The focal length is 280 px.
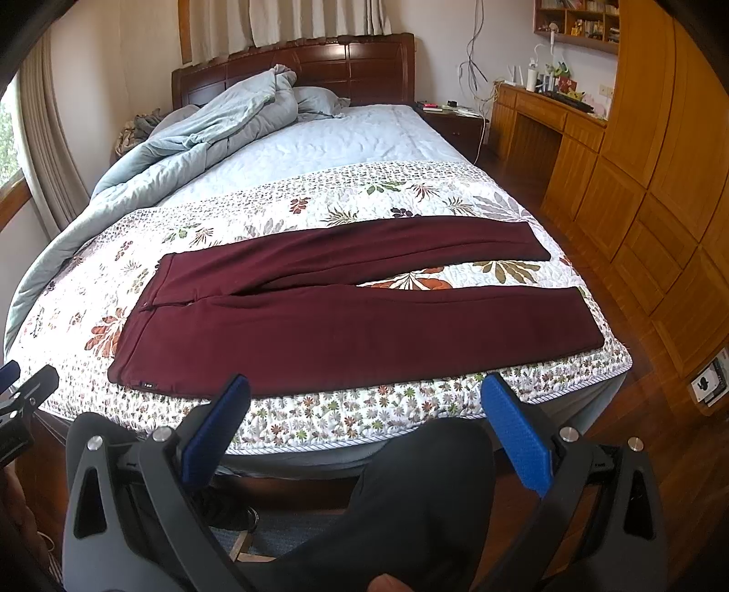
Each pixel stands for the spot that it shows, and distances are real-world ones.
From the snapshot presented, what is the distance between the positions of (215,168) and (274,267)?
869 millimetres

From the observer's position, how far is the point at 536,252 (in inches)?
19.36

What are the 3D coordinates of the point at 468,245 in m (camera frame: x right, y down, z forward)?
(0.201, -0.105, 0.508)

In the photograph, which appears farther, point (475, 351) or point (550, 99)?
point (550, 99)

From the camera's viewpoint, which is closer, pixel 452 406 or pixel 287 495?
pixel 452 406

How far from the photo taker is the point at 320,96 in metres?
1.301

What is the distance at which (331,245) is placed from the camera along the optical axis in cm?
52.3

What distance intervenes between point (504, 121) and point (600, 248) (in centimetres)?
129.9

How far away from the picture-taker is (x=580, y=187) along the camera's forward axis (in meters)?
1.146

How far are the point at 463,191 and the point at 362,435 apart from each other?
0.629m

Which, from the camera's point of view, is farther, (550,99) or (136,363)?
(550,99)

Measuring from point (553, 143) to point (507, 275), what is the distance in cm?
192.6

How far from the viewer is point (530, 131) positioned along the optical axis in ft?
5.129

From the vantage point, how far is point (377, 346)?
0.383 m

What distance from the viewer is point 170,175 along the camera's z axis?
0.846 metres

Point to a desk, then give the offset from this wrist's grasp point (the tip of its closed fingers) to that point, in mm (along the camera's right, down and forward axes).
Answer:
[547, 114], offset (1186, -1232, 1084)

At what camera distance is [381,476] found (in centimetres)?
25.7

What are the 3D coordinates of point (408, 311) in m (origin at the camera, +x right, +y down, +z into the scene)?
(0.067, 0.018, 0.417)
